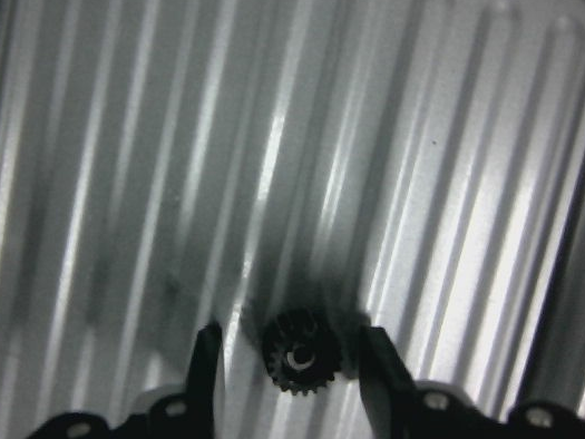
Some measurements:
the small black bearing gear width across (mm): 21
